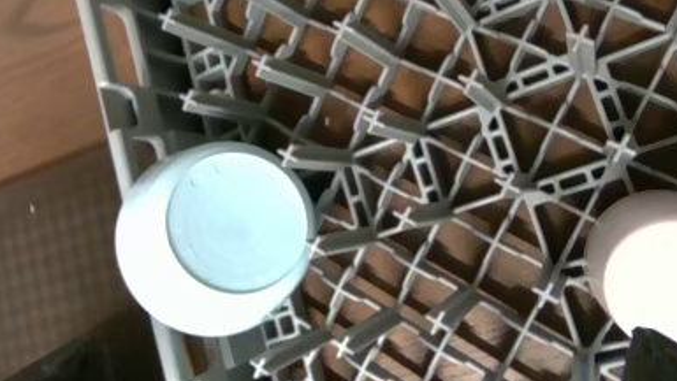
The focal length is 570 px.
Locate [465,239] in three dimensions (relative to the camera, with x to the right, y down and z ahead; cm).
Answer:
(8.0, 3.1, 35.8)

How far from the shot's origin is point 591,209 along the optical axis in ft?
1.034

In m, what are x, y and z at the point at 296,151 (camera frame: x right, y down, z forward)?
(-0.023, -0.021, 0.317)

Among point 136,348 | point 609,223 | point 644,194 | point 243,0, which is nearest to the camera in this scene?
point 609,223

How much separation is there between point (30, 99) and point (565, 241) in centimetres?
47.2

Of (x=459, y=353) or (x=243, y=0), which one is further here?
(x=243, y=0)

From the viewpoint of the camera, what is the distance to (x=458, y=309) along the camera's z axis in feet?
0.998

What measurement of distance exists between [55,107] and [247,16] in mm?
216

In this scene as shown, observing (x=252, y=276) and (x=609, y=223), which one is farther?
(x=252, y=276)

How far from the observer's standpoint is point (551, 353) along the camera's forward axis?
1.106 feet

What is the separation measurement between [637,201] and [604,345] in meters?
0.090

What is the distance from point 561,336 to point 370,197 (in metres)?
0.145

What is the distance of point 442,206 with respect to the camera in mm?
349

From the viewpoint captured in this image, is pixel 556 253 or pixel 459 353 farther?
pixel 459 353

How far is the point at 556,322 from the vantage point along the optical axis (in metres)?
0.334

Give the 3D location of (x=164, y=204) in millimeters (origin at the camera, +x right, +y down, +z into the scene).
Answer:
(-93, 7, 312)

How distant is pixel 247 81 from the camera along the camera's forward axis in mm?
424

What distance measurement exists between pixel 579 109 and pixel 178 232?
0.238m

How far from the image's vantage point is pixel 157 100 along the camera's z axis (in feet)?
1.300

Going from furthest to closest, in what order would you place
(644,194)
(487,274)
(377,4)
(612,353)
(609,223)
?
1. (377,4)
2. (487,274)
3. (612,353)
4. (644,194)
5. (609,223)

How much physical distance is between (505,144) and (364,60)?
112mm

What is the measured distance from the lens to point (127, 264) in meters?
0.329

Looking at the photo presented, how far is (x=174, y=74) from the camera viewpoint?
1.391 feet
